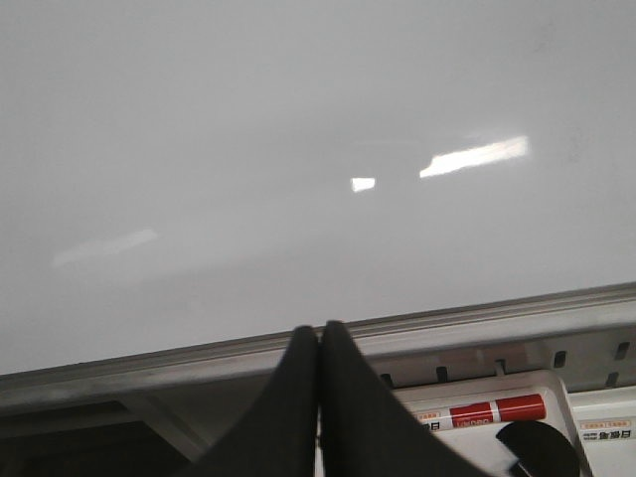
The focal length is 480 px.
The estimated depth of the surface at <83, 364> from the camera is 270 mm.
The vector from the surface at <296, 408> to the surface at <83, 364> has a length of 235 mm.
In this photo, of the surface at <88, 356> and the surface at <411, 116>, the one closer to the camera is the surface at <411, 116>.
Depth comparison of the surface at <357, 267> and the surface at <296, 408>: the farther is the surface at <357, 267>.
